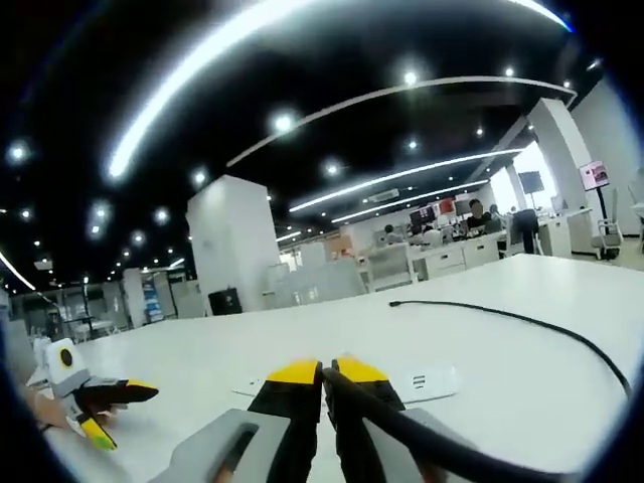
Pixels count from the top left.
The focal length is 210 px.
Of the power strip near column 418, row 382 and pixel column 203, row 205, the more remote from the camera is pixel column 203, row 205.
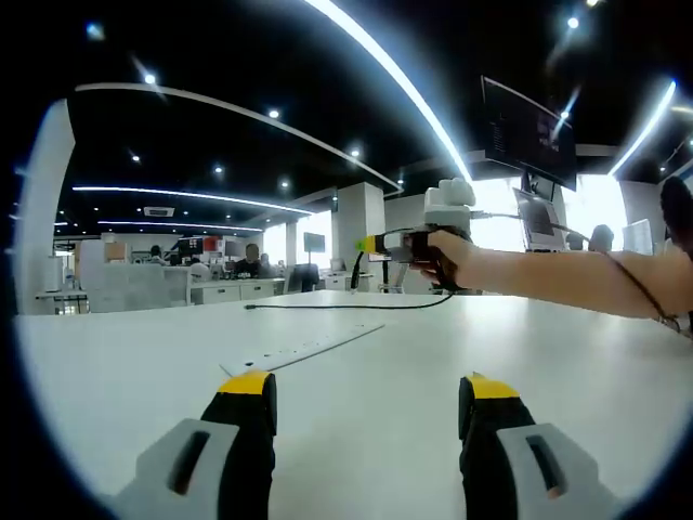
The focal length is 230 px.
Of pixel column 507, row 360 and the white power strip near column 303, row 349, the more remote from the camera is the white power strip near column 303, row 349.
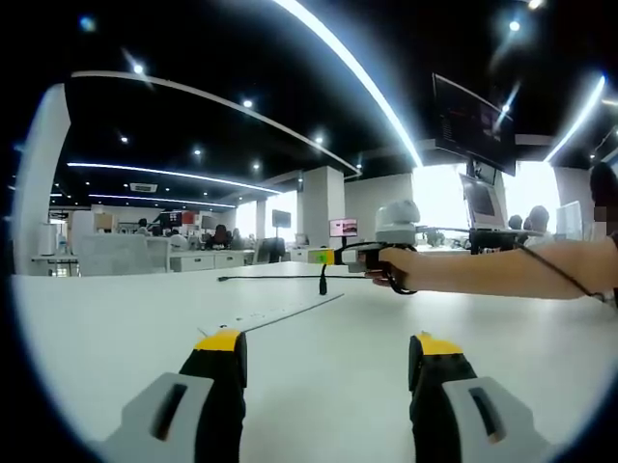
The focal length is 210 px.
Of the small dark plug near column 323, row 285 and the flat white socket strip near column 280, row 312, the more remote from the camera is the small dark plug.
